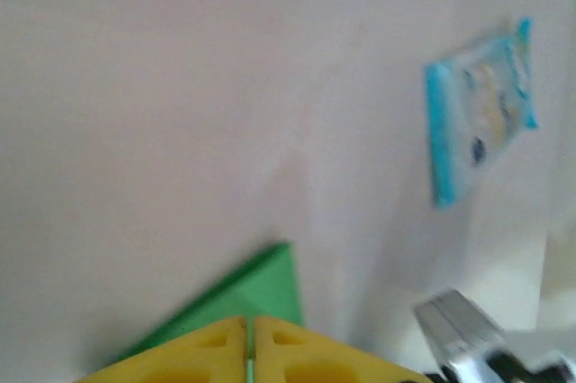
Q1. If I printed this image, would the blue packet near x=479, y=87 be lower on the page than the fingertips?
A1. No.

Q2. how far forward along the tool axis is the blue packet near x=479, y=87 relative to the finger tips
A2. Estimated 22.9 centimetres.

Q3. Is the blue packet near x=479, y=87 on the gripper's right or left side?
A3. Right, that's it.

